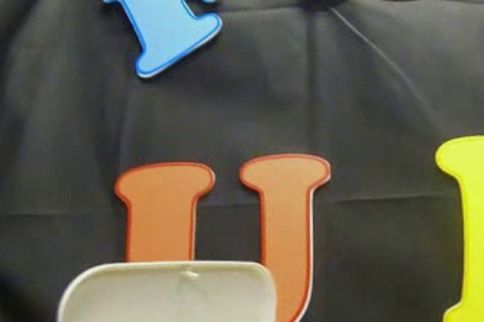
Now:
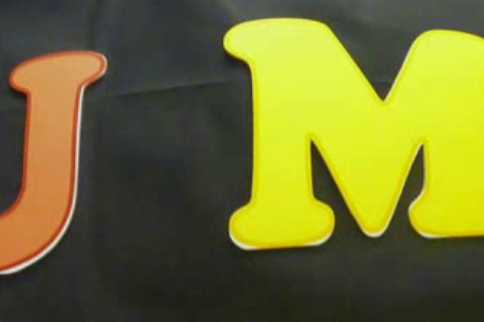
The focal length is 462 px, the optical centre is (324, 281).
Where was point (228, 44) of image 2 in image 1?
[439, 161]
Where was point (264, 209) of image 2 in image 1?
[471, 307]
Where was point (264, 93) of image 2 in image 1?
[472, 208]
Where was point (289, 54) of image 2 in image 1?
out of view
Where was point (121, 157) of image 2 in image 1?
[353, 257]
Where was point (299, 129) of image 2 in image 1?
out of view
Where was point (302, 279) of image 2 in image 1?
out of view
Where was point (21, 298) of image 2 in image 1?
out of view
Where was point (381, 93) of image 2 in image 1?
out of view
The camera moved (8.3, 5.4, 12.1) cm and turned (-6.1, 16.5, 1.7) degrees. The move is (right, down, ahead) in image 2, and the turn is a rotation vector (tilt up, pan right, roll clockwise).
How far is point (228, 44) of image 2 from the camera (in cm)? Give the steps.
Match in image 1: (439, 161)
Lens distortion: too large to triangulate
Estimated depth ~ 44.8 cm
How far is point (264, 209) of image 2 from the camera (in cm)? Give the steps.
Match in image 1: (471, 307)
Lens distortion: too large to triangulate
Estimated depth ~ 47.3 cm
